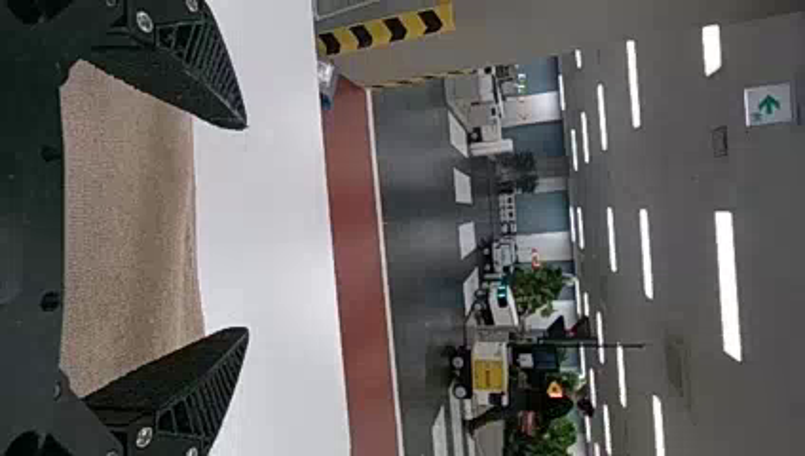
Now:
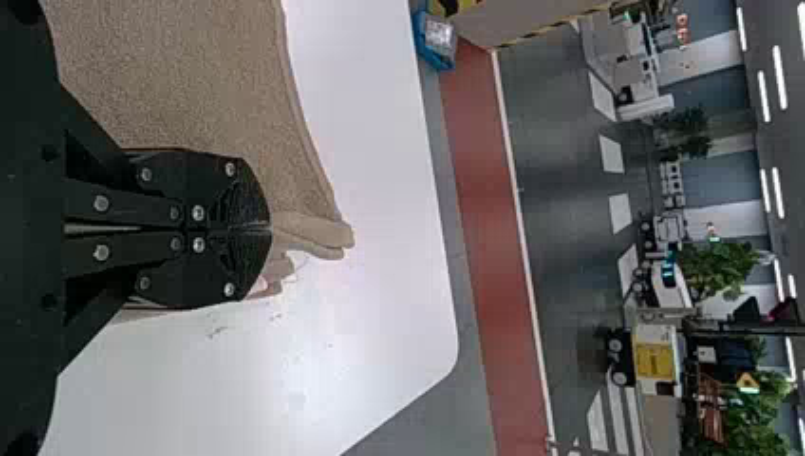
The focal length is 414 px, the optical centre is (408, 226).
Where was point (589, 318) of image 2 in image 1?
[437, 337]
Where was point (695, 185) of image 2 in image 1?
[525, 215]
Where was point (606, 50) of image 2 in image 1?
[463, 94]
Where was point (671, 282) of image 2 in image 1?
[503, 302]
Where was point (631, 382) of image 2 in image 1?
[469, 395]
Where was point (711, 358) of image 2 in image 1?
[529, 363]
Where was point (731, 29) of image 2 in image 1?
[555, 90]
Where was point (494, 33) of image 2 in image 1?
[372, 76]
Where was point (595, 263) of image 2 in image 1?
[445, 284]
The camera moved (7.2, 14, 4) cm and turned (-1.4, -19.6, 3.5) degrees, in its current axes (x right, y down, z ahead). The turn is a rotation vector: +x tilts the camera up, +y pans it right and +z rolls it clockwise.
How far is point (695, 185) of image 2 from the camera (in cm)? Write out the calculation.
In image 1: (525, 215)
Lens distortion: small
With the camera's turn undone = (525, 215) rotated by (1.4, 19.6, -3.5) degrees = (701, 189)
Shift in x = 701 - 695 = 6 px, too small to triangulate
Estimated depth: about 1163.4 cm
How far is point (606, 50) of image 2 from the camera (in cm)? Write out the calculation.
In image 1: (463, 94)
Lens distortion: small
With the camera's turn undone = (463, 94) rotated by (1.4, 19.6, -3.5) degrees = (612, 59)
Shift in y = 59 - 50 = 9 px, too small to triangulate
Estimated depth: about 616.9 cm
